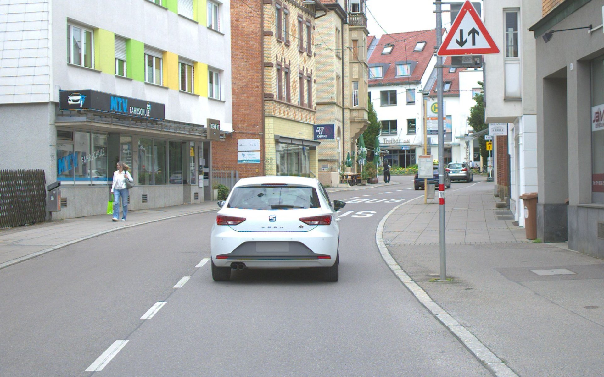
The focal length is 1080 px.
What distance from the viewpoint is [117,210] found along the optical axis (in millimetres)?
31388

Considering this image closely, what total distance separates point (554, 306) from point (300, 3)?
164 feet

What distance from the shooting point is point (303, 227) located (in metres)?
13.7

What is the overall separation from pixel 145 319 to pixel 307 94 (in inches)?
2008

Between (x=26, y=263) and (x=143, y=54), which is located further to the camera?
(x=143, y=54)

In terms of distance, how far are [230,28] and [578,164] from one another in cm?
2997

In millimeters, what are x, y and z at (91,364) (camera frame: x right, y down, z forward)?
(-1654, 1422, 8555)

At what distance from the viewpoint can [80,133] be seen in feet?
126

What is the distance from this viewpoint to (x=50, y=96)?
3146cm

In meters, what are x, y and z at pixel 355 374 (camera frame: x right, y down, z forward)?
(0.43, 1.48, 8.40)

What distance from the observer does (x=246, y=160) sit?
56811mm

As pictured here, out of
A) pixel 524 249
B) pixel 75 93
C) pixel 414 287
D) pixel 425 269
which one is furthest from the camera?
pixel 75 93

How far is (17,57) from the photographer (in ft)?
104

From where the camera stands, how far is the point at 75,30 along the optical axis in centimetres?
3242

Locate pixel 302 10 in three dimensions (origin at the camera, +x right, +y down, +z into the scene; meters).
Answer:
(0.13, -9.78, 60.77)

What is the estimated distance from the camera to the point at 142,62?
37636mm

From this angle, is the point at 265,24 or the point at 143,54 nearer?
the point at 143,54

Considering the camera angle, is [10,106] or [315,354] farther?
[10,106]

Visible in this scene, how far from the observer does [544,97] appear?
2502 cm

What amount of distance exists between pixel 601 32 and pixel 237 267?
713cm

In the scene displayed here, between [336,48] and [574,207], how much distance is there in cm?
5229

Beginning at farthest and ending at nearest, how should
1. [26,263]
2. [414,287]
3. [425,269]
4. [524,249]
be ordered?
1. [524,249]
2. [26,263]
3. [425,269]
4. [414,287]

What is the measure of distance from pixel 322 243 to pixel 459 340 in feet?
13.3
